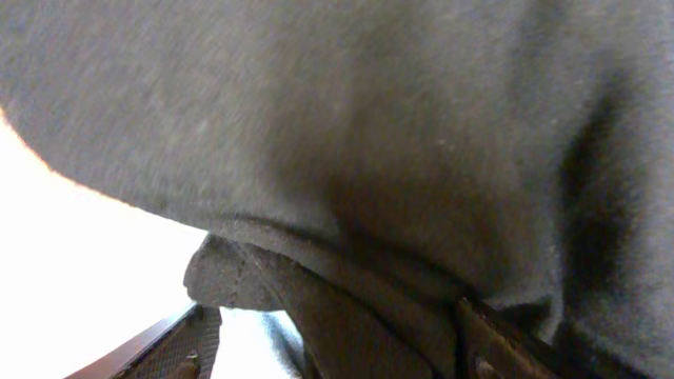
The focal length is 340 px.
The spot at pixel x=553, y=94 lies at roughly 8.9 cm from the camera.
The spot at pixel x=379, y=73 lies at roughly 9.3 cm from the camera.
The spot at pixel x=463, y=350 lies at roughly 8.8 cm from the camera.
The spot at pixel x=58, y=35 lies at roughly 10.1 cm from the camera.
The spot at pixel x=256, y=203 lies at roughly 9.5 cm from the camera.
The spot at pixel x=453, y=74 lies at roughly 9.1 cm from the camera.
